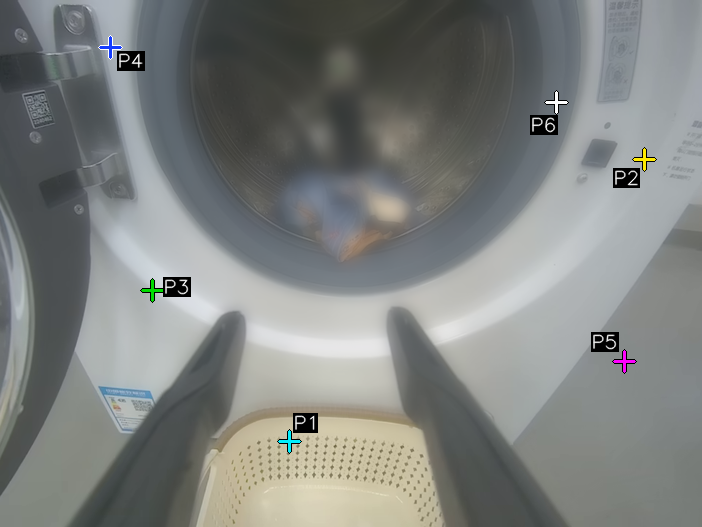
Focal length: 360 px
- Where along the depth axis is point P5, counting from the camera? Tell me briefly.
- About 29 in.
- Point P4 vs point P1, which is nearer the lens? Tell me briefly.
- point P4
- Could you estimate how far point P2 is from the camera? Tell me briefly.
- 11 in.
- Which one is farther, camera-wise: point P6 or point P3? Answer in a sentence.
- My answer is point P3.
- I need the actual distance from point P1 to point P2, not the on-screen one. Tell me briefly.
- Looks like 18 in.
